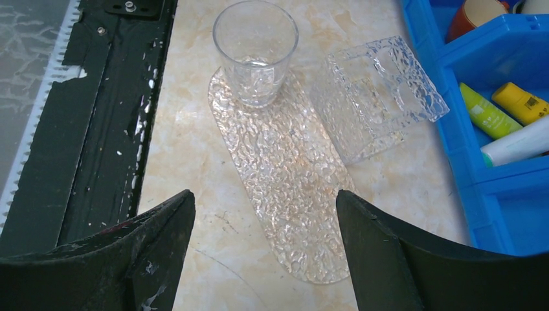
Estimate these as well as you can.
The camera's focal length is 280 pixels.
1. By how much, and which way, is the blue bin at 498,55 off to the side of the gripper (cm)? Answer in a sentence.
Measured left/right from the fingertips, the blue bin at 498,55 sits 25.6 cm right.
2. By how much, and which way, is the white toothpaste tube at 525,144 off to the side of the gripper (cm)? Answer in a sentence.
Measured left/right from the fingertips, the white toothpaste tube at 525,144 sits 29.5 cm right.
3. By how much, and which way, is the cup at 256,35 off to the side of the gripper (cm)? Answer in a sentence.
Measured left/right from the fingertips, the cup at 256,35 sits 1.6 cm left.
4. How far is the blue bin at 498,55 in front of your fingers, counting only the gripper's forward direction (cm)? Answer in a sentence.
Measured along the approach axis, the fingertips are short of the blue bin at 498,55 by 20.7 cm.
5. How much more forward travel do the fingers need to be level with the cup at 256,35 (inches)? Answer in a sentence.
Along where the gripper points, the separation between its tips and the cup at 256,35 is 9.3 in.
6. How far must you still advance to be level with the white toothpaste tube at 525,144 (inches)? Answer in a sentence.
Projected onto the approach axis, the distance from the fingertips to the white toothpaste tube at 525,144 comes to 5.4 in.
